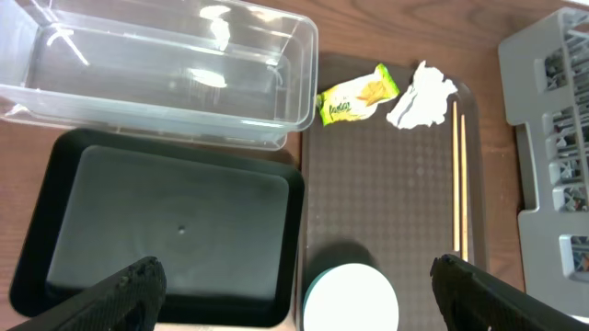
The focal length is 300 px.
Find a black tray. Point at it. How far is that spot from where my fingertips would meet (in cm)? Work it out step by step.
Where the fingertips would meet: at (293, 271), depth ≈ 9.5 cm
Black tray: at (142, 198), depth ≈ 34.8 cm
Forward = object depth - fingertip depth = 34.8 - 9.5 = 25.3 cm
Right of the fingertips ≈ -18.0 cm
Down from the fingertips ≈ 0.4 cm
Total distance = sqrt(forward^2 + right^2 + down^2) = sqrt(25.3^2 + (-18.0)^2 + 0.4^2) = 31.1 cm
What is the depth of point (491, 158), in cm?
50.1
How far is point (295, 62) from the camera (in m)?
0.378
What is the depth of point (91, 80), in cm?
35.5
